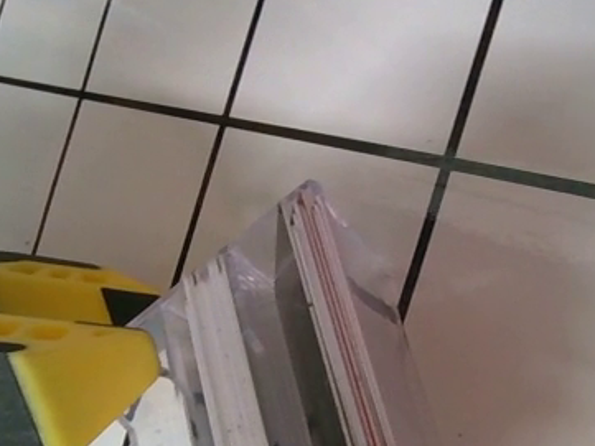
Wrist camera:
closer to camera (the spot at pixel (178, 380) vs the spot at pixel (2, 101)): The spot at pixel (178, 380)
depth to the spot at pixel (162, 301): 7.4 inches
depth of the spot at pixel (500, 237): 7.2 inches
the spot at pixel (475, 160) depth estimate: 7.6 inches
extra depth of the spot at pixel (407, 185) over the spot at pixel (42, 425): 1.4 inches
